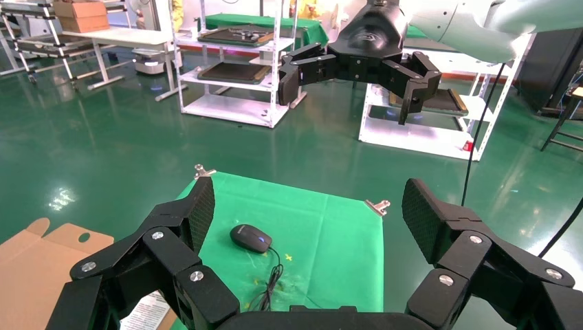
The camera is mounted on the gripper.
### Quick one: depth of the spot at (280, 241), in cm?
73.6

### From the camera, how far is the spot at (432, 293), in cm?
8.0

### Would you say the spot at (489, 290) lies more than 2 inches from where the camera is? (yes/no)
yes

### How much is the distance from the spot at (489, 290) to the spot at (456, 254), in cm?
2.1

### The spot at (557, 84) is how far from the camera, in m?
2.961

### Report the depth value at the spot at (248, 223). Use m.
0.780

